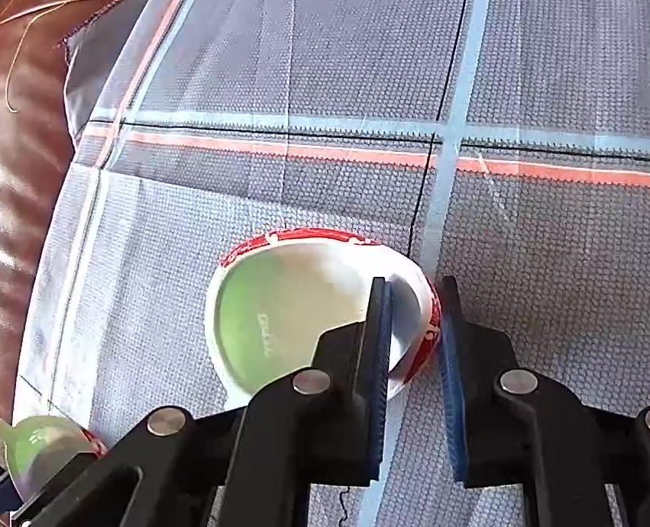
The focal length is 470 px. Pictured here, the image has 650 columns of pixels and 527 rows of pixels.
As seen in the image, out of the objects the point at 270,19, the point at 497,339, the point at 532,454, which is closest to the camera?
the point at 532,454

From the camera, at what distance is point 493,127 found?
137 mm

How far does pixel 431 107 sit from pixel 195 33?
0.459ft

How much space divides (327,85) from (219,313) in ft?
0.307

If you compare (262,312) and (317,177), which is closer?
(262,312)

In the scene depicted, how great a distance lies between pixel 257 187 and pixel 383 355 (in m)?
0.096

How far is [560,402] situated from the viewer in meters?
0.072

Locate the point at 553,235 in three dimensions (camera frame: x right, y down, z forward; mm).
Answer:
(65, -7, 123)

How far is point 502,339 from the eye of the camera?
94mm

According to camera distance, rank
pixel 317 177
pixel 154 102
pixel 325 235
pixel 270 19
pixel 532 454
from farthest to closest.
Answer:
pixel 154 102 → pixel 270 19 → pixel 317 177 → pixel 325 235 → pixel 532 454

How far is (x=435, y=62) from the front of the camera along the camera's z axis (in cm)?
15.1

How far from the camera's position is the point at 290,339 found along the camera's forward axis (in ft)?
0.443

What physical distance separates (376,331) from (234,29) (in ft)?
0.557

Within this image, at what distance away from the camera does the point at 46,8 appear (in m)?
0.378

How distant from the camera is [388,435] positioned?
0.439 ft

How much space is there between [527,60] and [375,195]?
0.069 metres

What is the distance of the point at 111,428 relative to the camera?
0.608 ft

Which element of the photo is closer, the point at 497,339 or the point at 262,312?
the point at 497,339

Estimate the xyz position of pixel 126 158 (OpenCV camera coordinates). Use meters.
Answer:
(-0.100, -0.047, 0.214)

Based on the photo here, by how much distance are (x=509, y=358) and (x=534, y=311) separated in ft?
0.131

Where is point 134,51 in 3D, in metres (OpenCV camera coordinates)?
(-0.116, -0.115, 0.237)

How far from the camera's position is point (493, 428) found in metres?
0.075

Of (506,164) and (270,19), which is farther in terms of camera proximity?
(270,19)
